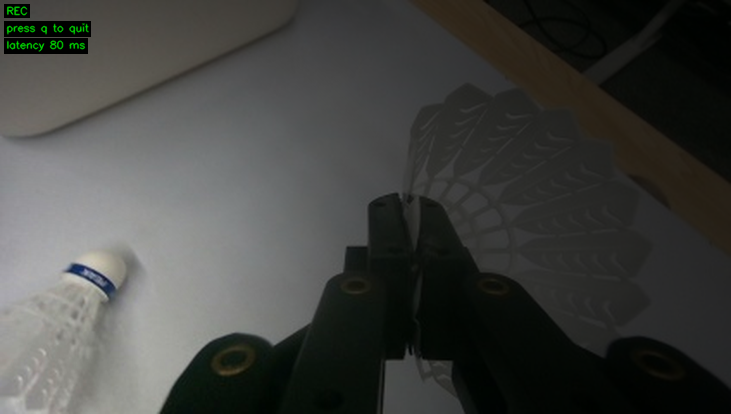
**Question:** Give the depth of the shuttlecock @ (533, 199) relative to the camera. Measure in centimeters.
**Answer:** 15.9

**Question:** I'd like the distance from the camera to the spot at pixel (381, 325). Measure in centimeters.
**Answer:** 6.2

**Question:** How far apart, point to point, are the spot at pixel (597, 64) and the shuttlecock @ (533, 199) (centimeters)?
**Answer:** 141.9

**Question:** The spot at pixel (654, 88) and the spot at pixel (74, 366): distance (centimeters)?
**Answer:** 168.8

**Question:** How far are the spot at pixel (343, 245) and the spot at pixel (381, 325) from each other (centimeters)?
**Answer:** 18.2

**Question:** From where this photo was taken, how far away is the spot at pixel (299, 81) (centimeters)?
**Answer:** 30.0

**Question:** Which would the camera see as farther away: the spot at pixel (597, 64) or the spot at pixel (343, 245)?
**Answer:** spot at pixel (597, 64)

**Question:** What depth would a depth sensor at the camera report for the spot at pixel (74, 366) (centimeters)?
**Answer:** 17.5

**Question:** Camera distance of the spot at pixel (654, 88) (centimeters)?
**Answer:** 130.6

